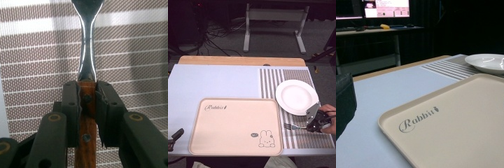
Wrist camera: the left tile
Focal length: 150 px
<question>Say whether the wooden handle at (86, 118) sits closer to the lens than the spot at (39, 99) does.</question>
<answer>yep</answer>
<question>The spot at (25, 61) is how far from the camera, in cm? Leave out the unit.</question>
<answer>13.2</answer>
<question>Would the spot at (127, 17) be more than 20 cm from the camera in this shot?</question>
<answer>nope</answer>
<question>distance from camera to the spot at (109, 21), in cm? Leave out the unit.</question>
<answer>13.6</answer>
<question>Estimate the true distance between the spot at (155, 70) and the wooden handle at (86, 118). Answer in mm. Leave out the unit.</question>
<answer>89</answer>
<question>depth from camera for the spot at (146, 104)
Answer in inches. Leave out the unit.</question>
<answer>5.8</answer>
